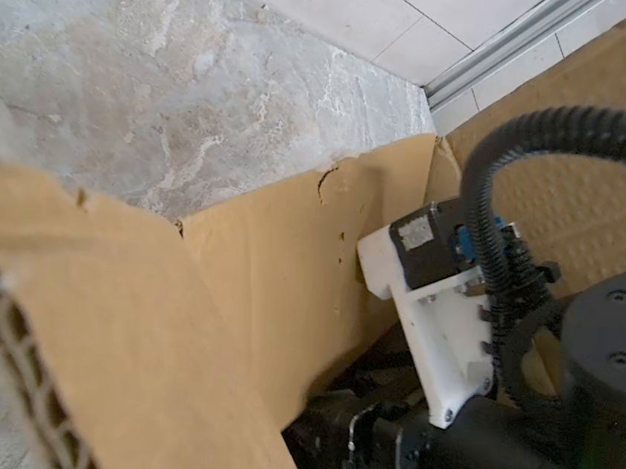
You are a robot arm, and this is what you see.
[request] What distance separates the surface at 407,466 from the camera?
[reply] The camera is 0.189 meters from the surface at 407,466.
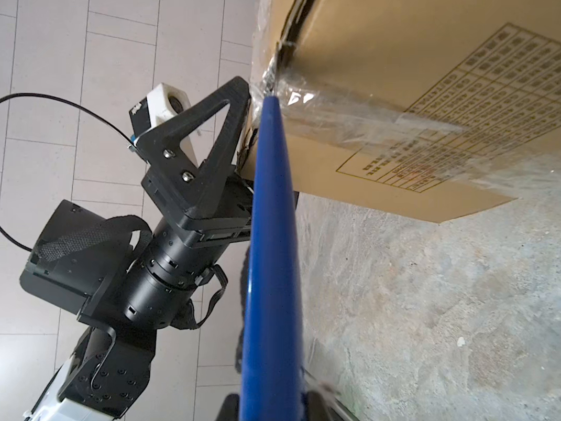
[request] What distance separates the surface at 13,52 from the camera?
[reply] The camera is 0.645 meters from the surface at 13,52.
